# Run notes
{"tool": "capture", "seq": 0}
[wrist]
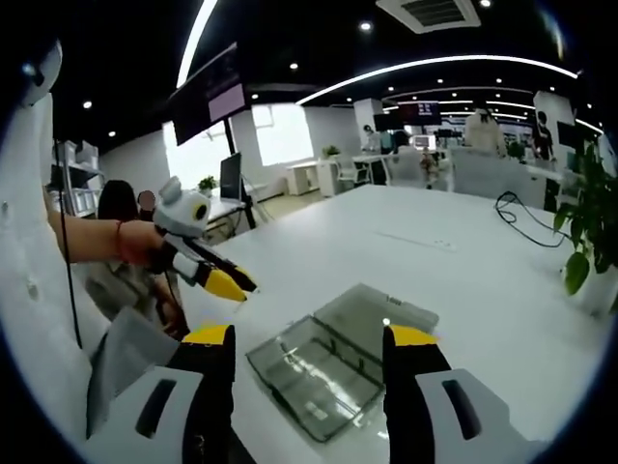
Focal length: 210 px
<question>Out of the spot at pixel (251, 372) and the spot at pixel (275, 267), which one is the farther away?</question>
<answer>spot at pixel (275, 267)</answer>
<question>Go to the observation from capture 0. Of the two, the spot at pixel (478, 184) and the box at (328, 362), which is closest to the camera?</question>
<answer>box at (328, 362)</answer>
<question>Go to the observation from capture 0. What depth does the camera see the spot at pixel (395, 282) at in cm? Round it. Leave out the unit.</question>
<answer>38</answer>
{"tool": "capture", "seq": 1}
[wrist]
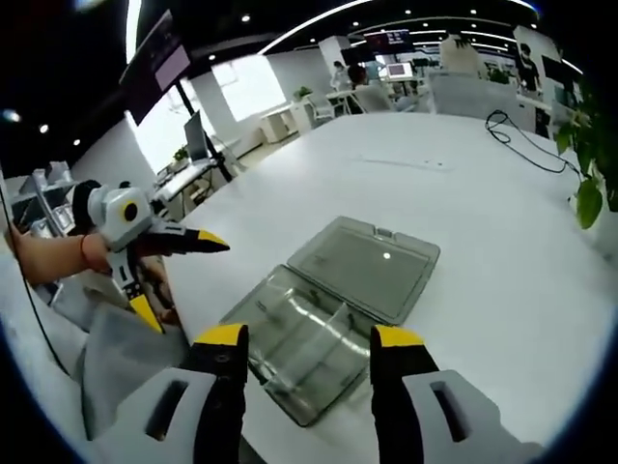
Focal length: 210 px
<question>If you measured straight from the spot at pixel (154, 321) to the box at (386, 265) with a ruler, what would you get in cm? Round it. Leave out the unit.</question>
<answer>26</answer>
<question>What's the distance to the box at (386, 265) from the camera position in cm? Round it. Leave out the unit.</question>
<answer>23</answer>
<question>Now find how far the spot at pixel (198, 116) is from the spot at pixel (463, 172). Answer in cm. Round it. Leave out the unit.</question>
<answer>93</answer>
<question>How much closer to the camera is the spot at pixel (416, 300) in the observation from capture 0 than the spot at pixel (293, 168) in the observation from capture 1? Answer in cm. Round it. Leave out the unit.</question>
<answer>32</answer>
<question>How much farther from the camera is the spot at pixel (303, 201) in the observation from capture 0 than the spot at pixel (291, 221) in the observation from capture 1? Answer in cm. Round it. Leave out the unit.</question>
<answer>399</answer>
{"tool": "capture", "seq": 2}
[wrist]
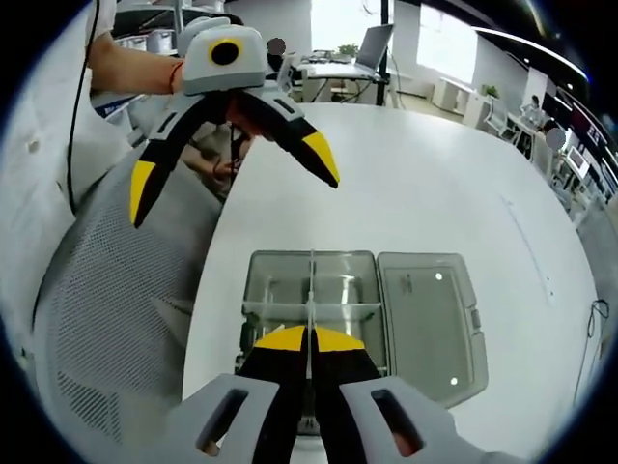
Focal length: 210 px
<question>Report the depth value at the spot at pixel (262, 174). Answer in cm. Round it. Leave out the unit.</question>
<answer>34</answer>
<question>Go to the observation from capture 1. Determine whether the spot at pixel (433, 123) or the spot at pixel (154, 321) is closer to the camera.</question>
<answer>spot at pixel (154, 321)</answer>
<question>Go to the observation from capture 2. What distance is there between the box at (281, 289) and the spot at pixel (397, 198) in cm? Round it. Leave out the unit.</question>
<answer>22</answer>
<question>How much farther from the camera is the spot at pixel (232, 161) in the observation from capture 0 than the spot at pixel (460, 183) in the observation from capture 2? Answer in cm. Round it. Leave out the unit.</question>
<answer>60</answer>
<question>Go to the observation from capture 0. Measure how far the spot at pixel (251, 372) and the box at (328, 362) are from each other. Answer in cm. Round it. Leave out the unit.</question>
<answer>12</answer>
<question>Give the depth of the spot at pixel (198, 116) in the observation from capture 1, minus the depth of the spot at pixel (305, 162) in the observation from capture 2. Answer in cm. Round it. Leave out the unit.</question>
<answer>49</answer>
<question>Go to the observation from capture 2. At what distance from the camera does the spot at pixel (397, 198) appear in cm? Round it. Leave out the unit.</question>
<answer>30</answer>
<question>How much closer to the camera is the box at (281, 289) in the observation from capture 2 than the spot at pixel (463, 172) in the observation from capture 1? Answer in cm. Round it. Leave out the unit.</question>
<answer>13</answer>
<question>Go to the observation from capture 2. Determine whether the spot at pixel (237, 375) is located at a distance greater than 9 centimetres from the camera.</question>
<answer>No.</answer>
